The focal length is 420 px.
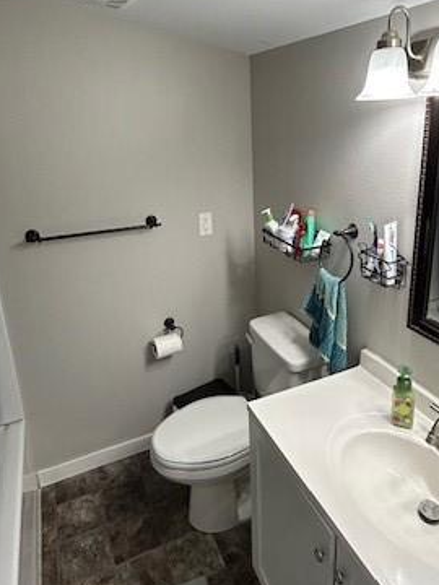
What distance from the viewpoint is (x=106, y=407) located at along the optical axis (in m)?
2.21

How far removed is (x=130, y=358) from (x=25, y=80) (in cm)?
130

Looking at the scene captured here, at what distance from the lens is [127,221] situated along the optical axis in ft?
6.19

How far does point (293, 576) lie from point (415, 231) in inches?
42.4

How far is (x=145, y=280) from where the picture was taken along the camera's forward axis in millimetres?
2033

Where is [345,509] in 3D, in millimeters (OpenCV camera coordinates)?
(303, 505, 1054)

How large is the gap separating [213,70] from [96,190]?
75cm

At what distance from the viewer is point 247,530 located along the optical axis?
6.37ft

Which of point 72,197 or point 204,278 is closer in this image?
point 72,197

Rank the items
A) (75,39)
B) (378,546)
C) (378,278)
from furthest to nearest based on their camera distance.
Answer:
(75,39) > (378,278) > (378,546)

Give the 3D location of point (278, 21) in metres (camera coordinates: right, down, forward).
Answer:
(0.20, -0.93, 1.33)

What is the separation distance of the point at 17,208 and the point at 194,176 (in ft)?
2.48

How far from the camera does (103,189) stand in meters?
1.79

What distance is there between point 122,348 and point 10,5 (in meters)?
1.48

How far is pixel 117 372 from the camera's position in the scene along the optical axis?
215cm

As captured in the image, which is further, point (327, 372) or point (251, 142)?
point (251, 142)

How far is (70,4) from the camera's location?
4.86ft

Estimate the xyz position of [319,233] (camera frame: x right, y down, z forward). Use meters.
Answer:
(0.39, -0.24, 1.59)

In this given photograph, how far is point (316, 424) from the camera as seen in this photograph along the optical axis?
1298 mm

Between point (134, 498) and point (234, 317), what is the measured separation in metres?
0.97

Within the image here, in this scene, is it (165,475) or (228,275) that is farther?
(228,275)

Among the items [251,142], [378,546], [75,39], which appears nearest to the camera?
[378,546]

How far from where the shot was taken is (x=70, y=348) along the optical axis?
78.9 inches
